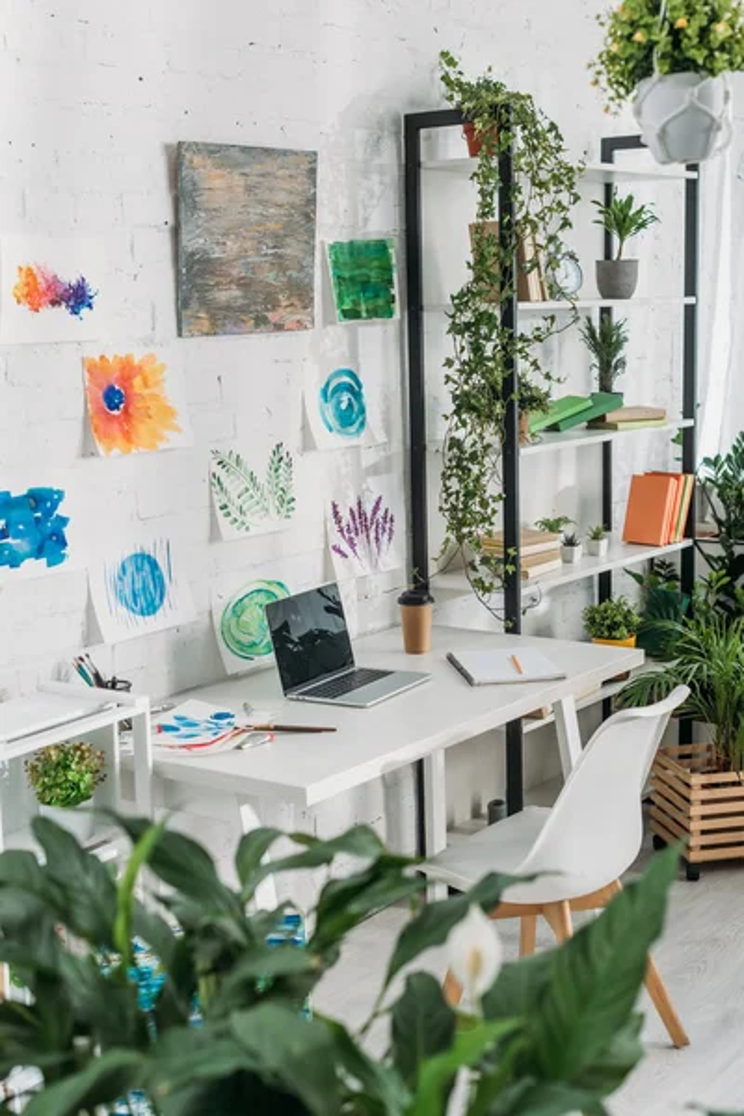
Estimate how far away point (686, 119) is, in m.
2.63
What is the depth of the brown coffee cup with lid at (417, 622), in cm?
355.7
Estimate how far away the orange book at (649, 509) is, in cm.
450.0
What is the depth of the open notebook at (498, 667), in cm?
338.1
